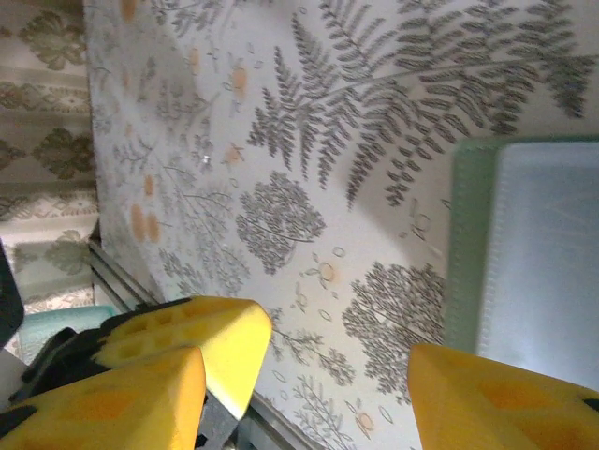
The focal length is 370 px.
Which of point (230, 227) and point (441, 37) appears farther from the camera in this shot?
point (230, 227)

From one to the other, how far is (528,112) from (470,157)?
0.068 ft

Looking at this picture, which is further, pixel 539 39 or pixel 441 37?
pixel 441 37

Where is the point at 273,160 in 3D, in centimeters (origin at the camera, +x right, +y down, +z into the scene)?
(-1.5, -3.4, 19.7)

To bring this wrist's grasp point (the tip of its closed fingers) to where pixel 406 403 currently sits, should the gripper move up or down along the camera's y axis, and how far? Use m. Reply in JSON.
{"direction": "down", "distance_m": 0.039}

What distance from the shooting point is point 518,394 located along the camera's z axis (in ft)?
0.23

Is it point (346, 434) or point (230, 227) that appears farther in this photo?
point (230, 227)

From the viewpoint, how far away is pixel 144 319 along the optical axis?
0.522 ft

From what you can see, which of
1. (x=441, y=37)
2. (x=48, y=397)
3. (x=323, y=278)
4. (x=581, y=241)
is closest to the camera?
(x=48, y=397)

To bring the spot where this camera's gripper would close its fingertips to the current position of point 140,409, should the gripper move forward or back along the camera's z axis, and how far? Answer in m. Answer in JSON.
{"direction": "back", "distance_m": 0.030}

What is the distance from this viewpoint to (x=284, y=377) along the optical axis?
0.21m

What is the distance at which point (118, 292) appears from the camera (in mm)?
446

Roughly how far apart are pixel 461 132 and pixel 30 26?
546 mm

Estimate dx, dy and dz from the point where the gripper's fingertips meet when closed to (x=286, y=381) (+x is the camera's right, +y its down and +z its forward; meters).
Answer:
(-0.010, 0.056, 0.120)

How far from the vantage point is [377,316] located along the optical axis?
0.16 metres

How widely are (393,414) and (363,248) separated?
0.241ft

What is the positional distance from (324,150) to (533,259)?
98mm

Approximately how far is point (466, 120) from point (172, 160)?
23.2 cm

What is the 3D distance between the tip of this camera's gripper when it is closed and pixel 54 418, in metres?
0.05

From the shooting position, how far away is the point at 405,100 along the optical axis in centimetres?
13.5

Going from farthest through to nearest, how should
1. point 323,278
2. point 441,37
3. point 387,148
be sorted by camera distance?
point 323,278 > point 387,148 > point 441,37

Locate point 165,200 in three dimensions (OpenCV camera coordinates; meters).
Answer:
(-0.116, -0.021, 0.309)

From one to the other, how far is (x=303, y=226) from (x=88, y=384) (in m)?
0.13

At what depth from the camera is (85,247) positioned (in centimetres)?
53.8

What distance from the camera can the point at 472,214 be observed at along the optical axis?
12.2cm

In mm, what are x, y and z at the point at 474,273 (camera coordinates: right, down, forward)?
(57, 16, 119)

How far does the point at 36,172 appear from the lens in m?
0.48
